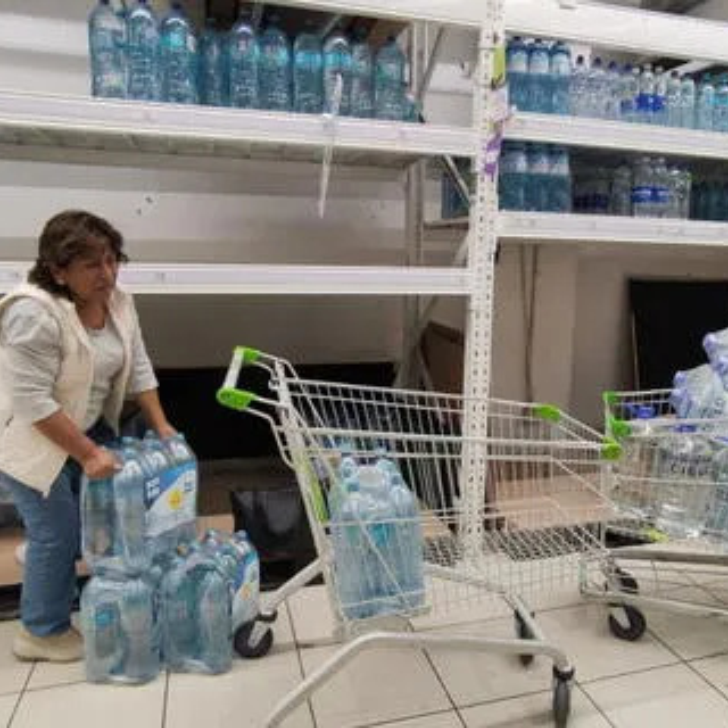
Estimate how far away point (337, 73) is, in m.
2.475
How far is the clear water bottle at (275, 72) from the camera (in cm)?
246.5
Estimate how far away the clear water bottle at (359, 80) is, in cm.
255.3
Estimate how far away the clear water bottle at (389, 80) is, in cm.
260.5
